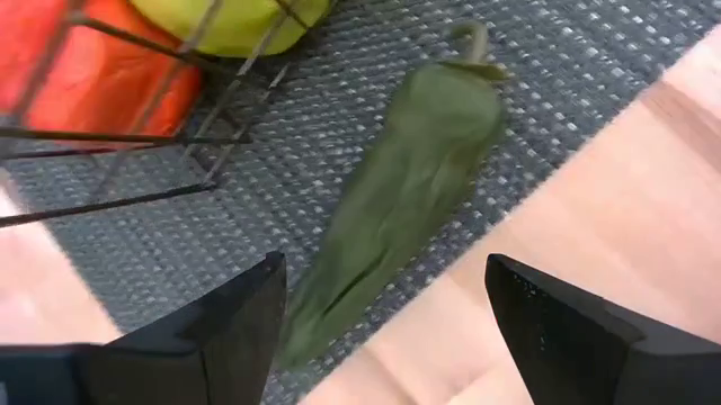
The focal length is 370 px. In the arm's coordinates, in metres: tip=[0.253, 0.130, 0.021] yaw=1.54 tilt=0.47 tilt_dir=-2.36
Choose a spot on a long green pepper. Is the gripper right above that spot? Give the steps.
Long green pepper: at (407, 169)
Spot straight below the gripper: (399, 259)
Offset right in the picture: about 0.003 m
Offset up in the picture: about 0.029 m
Picture right, in the arm's axes = (cos(yaw), sin(yaw)) = (cos(1.54), sin(1.54)) = (0.031, 1.000)
Picture up, in the arm's axes = (-sin(yaw), cos(yaw)) = (-1.000, 0.031)
Move = offset right * picture right + offset up * picture up = 0.003 * (0.031, 1.000) + 0.029 * (-1.000, 0.031) = (-0.029, 0.004) m
Target = tip + move = (0.253, 0.130) + (-0.029, 0.004) = (0.224, 0.134) m
Distance to move = sqrt((-0.029)^2 + 0.004^2) = 0.029 m
Lined up (within 0.02 m)? 0.029 >= 0.02, so no
